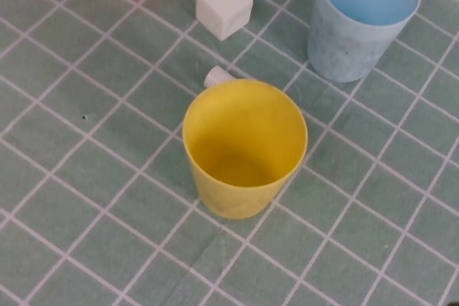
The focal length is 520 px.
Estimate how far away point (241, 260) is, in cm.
38.5
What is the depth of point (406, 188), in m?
0.434
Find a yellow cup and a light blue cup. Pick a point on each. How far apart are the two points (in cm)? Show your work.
Yellow cup: pixel (245, 131), depth ≈ 38.7 cm
Light blue cup: pixel (350, 37), depth ≈ 39.1 cm
Gap across the image ≈ 10.6 cm
Depth gap = 39.1 − 38.7 = 0.4 cm
Total distance = √(gap across the image² + depth gap²) = √(10.6² + 0.4²) = 10.6 cm
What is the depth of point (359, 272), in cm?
39.8
